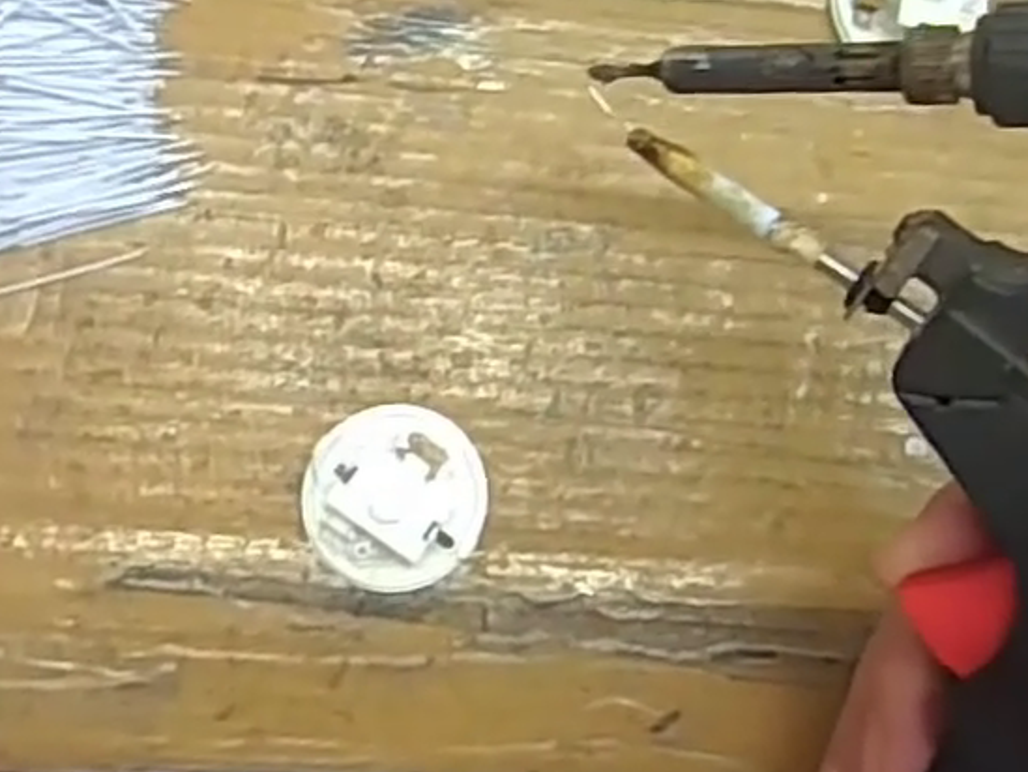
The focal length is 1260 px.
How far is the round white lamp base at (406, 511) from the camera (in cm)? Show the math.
Edges: (391, 403), (391, 596)
Physical size ≈ 4.1 cm
Size in the image = 596 - 403 = 193 px
Distance from the camera = focal length * physical size / size in the image = 1260 * 4.1 / 193 = 26.8 cm
